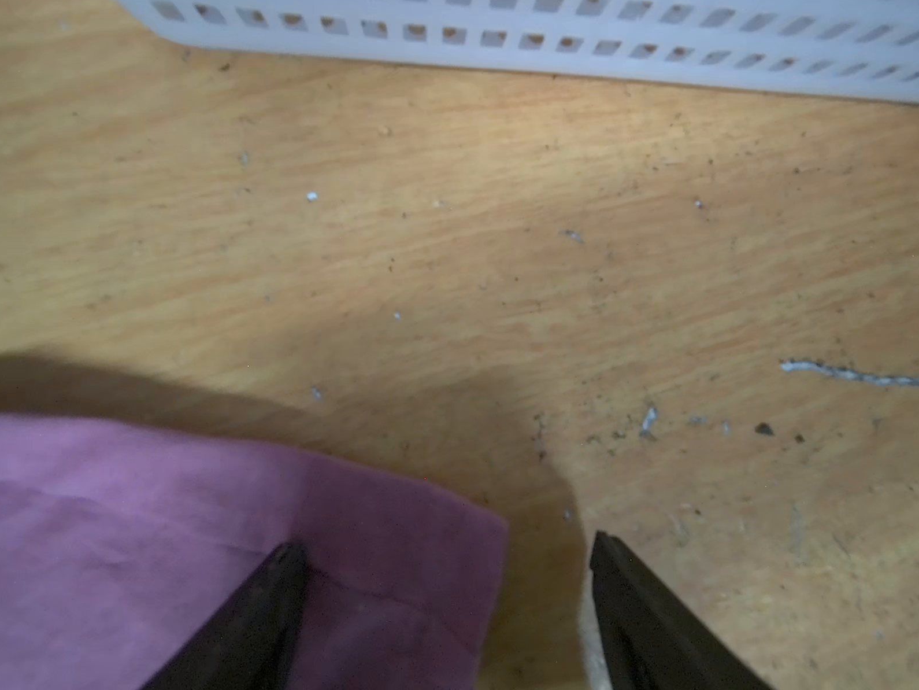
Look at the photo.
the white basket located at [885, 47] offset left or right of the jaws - Right 0.122 meters
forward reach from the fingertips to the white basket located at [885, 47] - 0.067 meters
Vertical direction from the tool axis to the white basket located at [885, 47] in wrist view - Up
